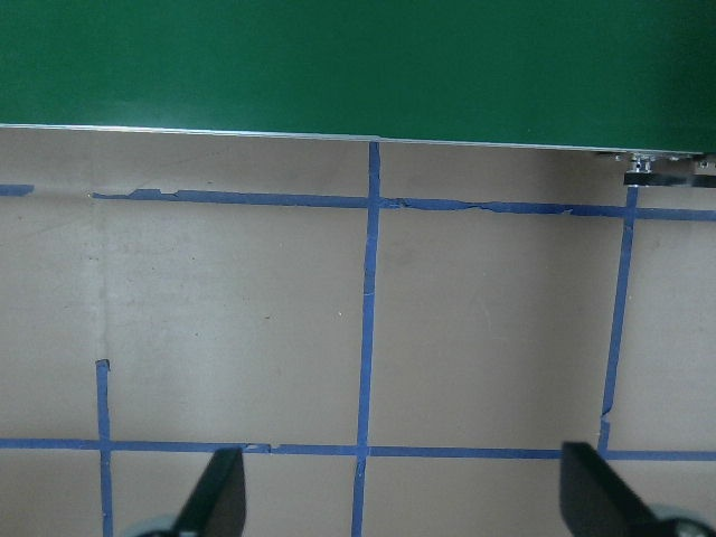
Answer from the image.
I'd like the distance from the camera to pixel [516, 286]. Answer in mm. 492 millimeters.
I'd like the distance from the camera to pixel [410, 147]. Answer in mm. 470 millimeters.
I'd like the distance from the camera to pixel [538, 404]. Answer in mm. 510 millimeters.
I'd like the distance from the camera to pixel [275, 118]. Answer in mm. 389 millimeters.
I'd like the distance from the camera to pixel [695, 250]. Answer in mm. 492 millimeters.
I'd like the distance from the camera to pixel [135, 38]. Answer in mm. 379 millimeters.
